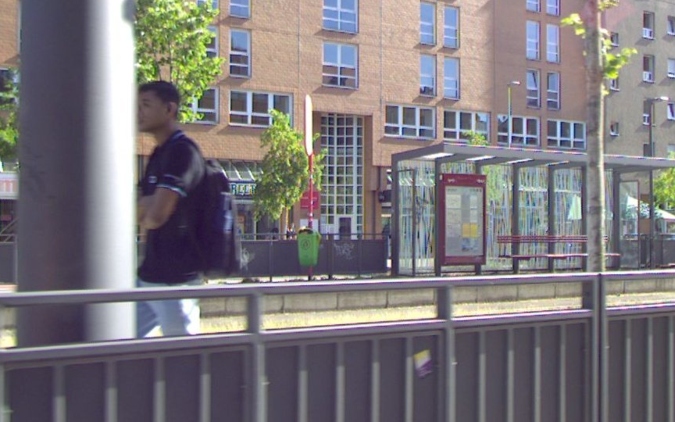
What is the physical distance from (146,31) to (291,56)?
2512cm

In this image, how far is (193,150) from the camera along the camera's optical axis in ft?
10.7

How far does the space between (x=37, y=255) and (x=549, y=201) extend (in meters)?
18.8

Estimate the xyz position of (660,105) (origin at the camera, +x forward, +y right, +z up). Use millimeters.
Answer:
(50837, 21220, 6607)

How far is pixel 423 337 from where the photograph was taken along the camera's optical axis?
9.27 meters

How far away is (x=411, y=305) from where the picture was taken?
1235 cm

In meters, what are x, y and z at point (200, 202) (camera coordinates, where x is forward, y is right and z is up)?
(3.35, -0.60, 0.04)

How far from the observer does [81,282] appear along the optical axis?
2.14 m

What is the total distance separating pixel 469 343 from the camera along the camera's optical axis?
29.0ft

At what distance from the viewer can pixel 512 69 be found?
149 feet

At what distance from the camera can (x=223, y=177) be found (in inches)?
132

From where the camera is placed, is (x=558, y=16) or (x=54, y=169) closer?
(x=54, y=169)

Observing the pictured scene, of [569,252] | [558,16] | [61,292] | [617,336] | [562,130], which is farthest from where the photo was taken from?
[562,130]

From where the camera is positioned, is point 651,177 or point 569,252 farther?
point 651,177

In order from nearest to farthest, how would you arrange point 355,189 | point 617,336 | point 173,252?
point 617,336 < point 173,252 < point 355,189

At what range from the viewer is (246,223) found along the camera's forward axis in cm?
344

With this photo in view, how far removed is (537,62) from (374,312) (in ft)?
124

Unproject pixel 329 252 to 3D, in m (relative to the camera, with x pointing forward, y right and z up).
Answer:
(16.75, -0.18, -0.87)

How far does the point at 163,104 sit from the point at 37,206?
115 cm

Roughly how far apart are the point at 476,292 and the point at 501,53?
32.9m

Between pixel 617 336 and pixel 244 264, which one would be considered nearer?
pixel 617 336

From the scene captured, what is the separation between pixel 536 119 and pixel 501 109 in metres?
2.70

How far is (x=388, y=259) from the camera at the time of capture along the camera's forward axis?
57.2ft
